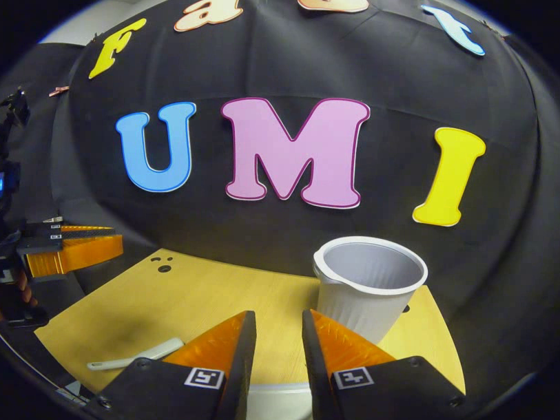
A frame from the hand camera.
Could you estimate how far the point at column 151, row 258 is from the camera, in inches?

28.6in.

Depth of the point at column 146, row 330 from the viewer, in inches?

15.0in.

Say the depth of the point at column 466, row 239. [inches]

18.8in.

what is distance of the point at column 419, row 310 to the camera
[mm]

451mm.

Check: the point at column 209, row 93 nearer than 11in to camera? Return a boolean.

False

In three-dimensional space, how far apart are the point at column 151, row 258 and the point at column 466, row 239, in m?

1.088m.

